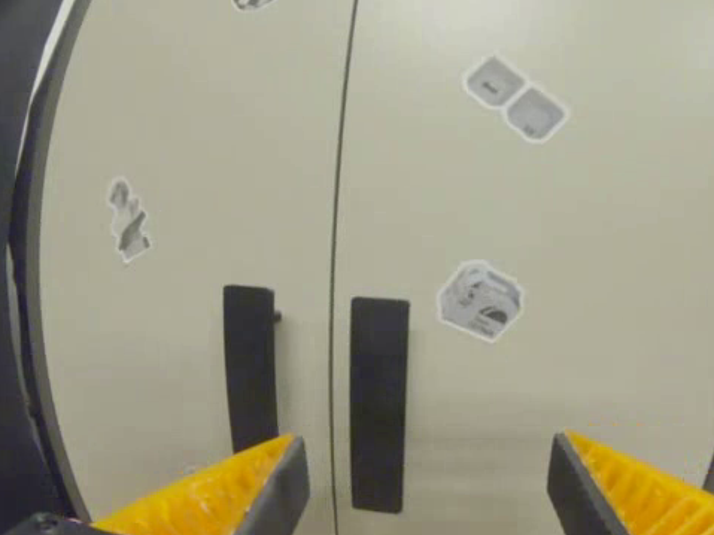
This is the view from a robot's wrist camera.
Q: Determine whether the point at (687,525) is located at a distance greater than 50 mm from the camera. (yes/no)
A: yes
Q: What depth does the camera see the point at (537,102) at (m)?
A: That's 0.246 m.
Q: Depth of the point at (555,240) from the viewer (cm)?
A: It's about 24.8 cm away.
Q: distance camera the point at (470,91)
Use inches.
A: 10.0 in.
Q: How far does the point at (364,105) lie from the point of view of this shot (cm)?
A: Somewhere near 26.8 cm.
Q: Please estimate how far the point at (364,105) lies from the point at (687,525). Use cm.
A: Approximately 27.2 cm.
